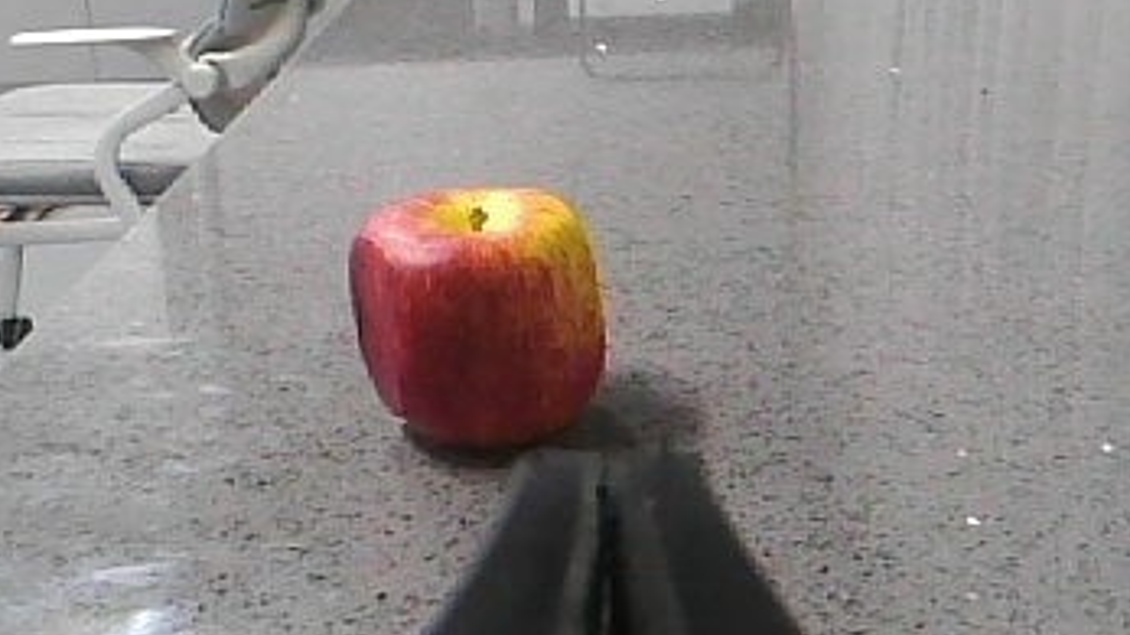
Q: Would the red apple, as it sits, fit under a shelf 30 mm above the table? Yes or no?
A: no
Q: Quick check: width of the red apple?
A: The red apple: about 67 mm.
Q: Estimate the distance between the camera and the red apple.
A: It's 427 mm away.
